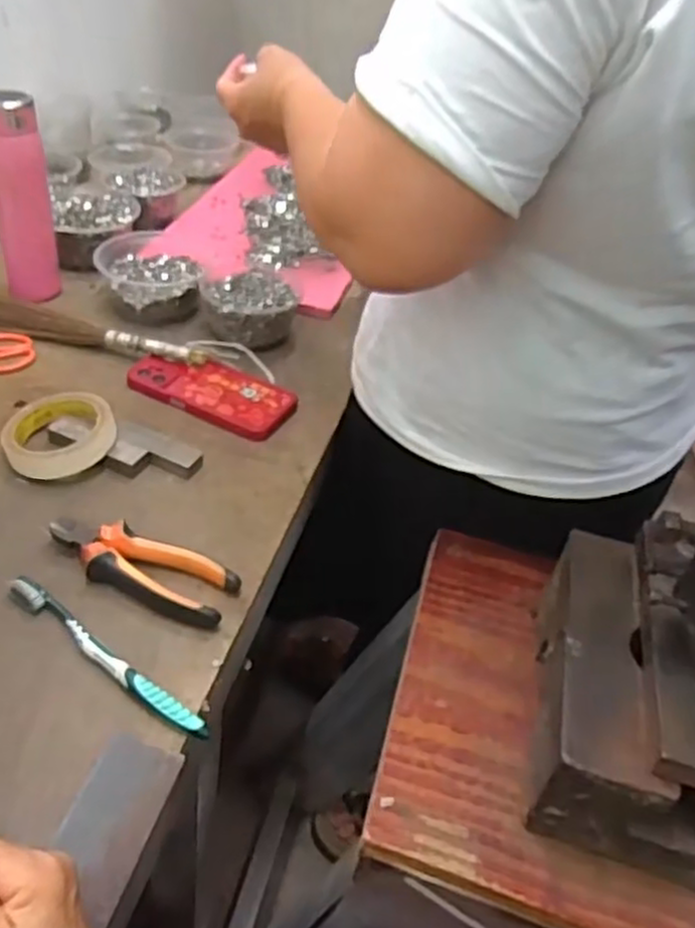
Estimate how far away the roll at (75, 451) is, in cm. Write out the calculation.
Edge pixels: (0, 436), (116, 436)
Real span across the line of sight: about 10.4 cm
Span in pixels = 116 - 0 = 116 px
Focal length: about 760 px
Depth = focal length * real span / span in pixels = 760 * 10.4 / 116 = 68.1 cm
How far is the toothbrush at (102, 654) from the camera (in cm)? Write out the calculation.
Edge pixels: (12, 581), (206, 737)
Real span across the line of sight: about 16.9 cm
Span in pixels = sqrt((206 - 12)^2 + (737 - 581)^2) = 249 px
Depth = focal length * real span / span in pixels = 760 * 16.9 / 249 = 51.6 cm
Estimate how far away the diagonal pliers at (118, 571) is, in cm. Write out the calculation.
Edge pixels: (56, 520), (235, 595)
Real span across the line of sight: about 14.7 cm
Span in pixels = sqrt((235 - 56)^2 + (595 - 520)^2) = 194 px
Depth = focal length * real span / span in pixels = 760 * 14.7 / 194 = 57.6 cm
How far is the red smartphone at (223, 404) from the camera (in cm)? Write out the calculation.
Edge pixels: (135, 362), (284, 423)
Real span across the line of sight: about 16.1 cm
Span in pixels = sqrt((284 - 135)^2 + (423 - 362)^2) = 161 px
Depth = focal length * real span / span in pixels = 760 * 16.1 / 161 = 76.0 cm
